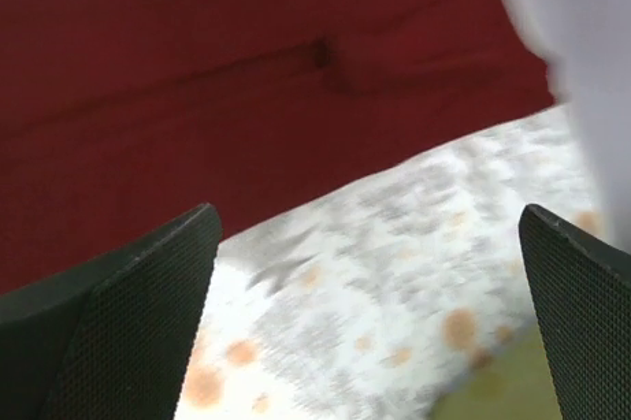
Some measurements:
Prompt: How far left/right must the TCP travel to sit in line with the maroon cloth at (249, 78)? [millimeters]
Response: left: 106mm

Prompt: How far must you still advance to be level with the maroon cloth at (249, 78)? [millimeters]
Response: 264mm

